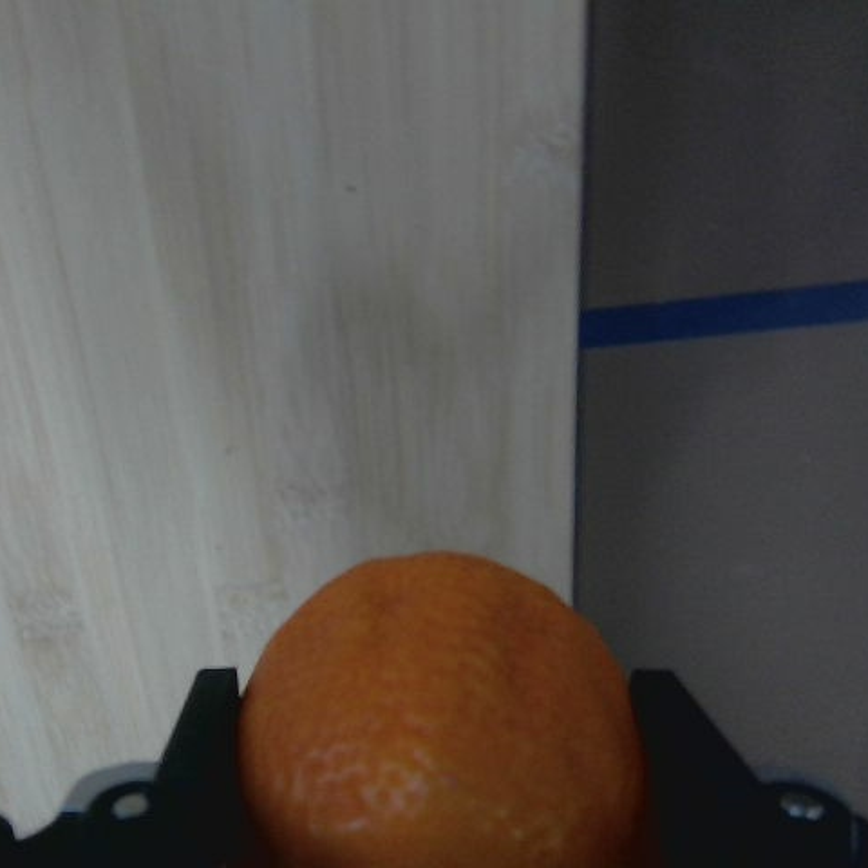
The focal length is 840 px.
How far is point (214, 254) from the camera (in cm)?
19.5
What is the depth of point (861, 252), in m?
0.20
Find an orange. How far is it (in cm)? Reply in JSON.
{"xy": [436, 715], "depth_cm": 11.1}
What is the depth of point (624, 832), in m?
0.10
